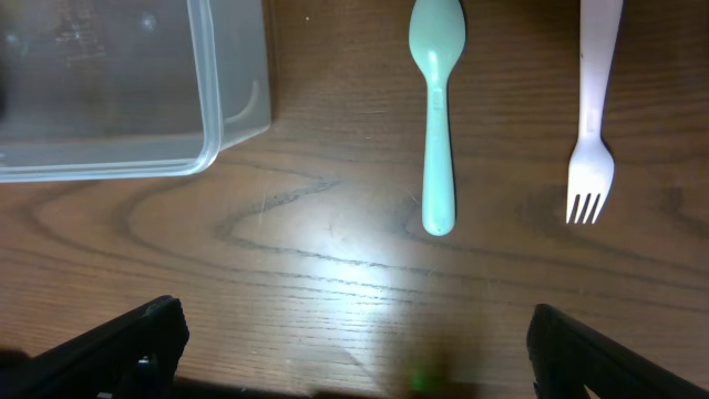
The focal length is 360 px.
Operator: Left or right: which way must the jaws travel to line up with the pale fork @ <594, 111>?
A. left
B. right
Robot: B
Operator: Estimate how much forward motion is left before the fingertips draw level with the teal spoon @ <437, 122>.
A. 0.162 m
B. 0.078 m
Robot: A
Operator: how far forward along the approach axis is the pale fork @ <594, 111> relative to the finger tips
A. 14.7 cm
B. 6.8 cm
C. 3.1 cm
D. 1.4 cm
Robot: A
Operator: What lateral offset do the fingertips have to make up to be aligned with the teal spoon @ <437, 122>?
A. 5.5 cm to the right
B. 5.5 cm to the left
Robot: A
